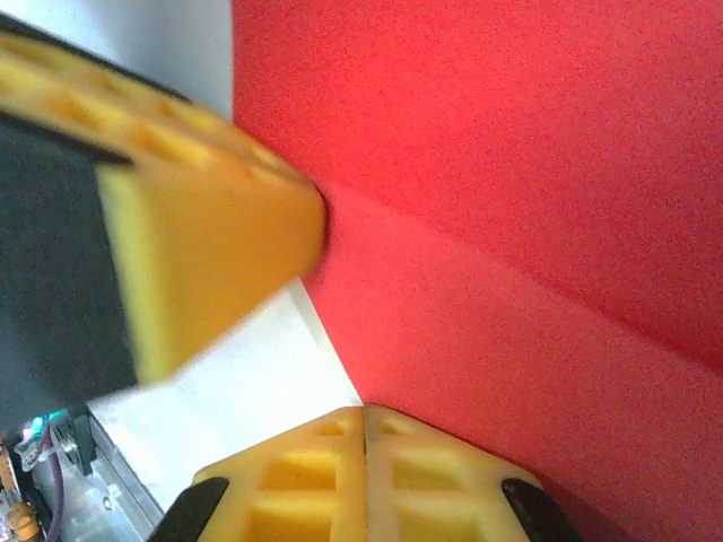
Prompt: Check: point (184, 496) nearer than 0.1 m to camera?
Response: Yes.

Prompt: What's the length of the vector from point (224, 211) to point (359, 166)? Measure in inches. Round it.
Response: 1 in.

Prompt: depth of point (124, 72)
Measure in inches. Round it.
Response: 3 in.

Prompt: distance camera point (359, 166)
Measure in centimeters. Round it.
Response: 8 cm.

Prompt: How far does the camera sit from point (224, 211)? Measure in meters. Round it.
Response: 0.06 m.

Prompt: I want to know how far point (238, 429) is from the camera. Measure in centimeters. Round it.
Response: 14 cm.

